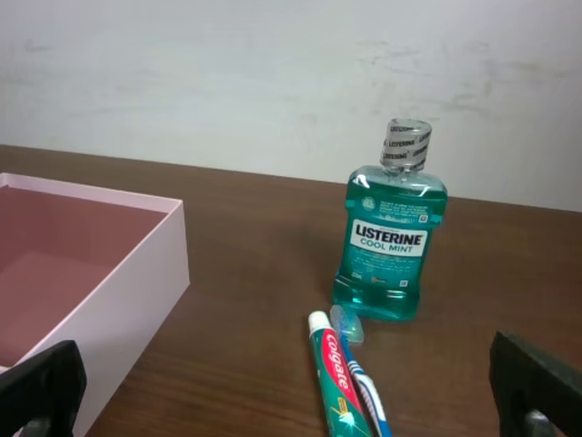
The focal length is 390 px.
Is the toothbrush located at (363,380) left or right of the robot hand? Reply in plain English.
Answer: In this image, the toothbrush located at (363,380) sits on the gripper's right.
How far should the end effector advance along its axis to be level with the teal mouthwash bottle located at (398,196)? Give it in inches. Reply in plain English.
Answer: The fingertips would draw level with the teal mouthwash bottle located at (398,196) after a forward move of 8.1 in.
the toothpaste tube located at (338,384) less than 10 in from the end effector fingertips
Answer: Yes.
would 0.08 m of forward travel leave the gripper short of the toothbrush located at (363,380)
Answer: Yes.
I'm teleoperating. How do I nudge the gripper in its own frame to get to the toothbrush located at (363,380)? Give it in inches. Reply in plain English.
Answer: In the end effector's frame, the offset from the fingertips to the toothbrush located at (363,380) is 2.5 in to the right, 6.0 in down and 5.3 in forward.
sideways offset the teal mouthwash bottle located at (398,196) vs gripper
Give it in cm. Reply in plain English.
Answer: Lining my fingers up with the teal mouthwash bottle located at (398,196) takes a sideways move of 9.4 cm to the right.
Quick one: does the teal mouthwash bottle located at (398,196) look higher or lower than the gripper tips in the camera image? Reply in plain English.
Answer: The teal mouthwash bottle located at (398,196) is higher in the camera image.
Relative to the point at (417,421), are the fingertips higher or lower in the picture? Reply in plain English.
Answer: The fingertips are higher in the picture.
